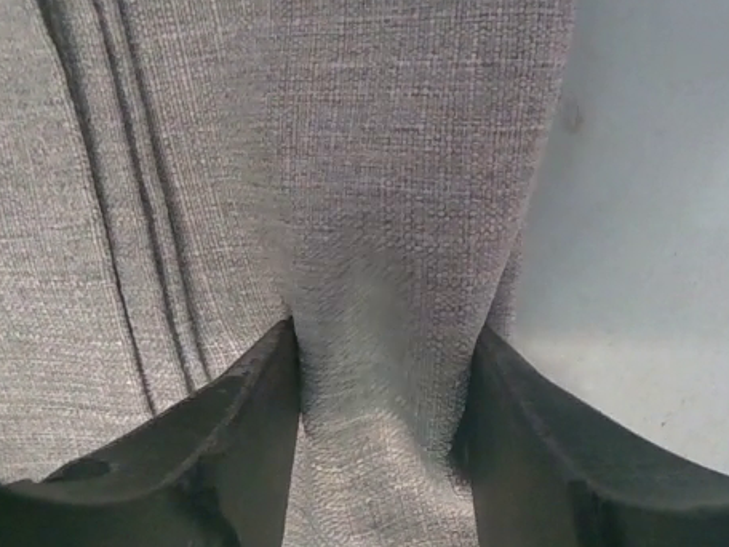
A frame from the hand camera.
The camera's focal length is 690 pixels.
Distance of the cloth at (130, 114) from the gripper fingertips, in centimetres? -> Approximately 6.7 centimetres
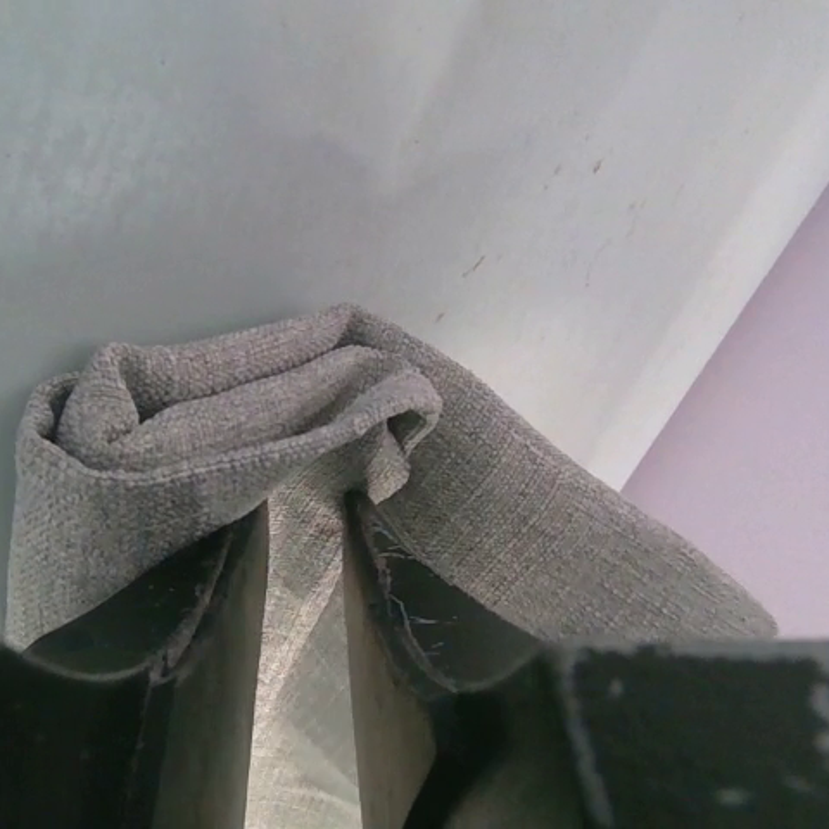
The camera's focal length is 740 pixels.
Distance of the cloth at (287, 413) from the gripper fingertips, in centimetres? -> Approximately 3.0 centimetres
